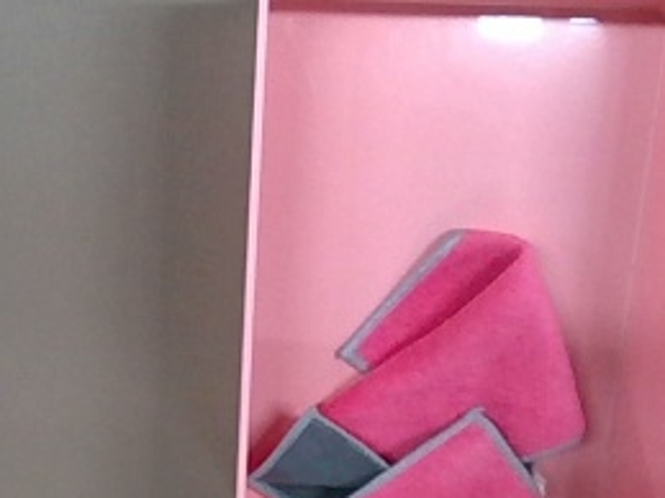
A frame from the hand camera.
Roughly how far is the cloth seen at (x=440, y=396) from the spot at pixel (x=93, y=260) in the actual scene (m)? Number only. 0.214
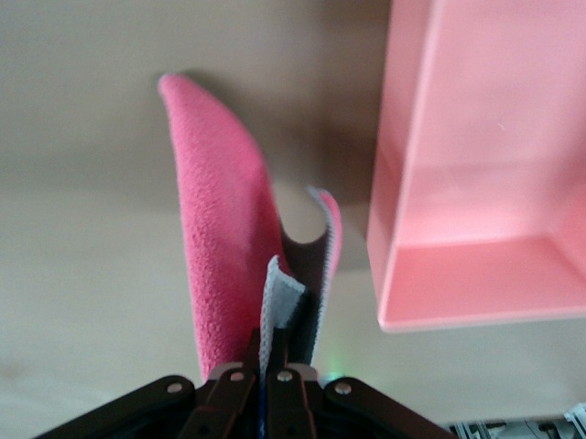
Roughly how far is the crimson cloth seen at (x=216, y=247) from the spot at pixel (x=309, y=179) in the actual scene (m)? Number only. 0.177
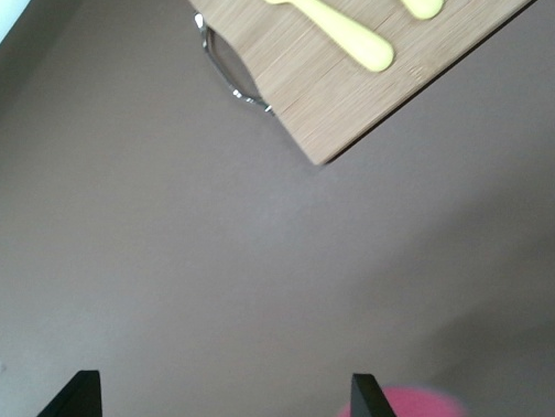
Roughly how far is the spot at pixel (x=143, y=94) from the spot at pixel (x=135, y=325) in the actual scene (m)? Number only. 0.244
